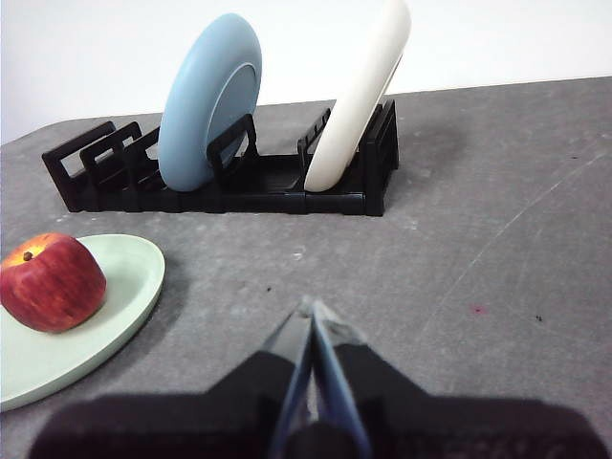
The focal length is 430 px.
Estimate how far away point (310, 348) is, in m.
0.115
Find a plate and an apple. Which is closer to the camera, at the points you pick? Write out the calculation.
Plate: at (215, 88), depth ≈ 39.8 cm
Apple: at (52, 279), depth ≈ 31.0 cm
Depths: 31.0 < 39.8
Closer to the camera: apple
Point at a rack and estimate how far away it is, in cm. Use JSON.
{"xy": [118, 179], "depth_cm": 54.5}
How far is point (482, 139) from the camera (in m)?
0.527
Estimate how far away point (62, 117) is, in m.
0.960
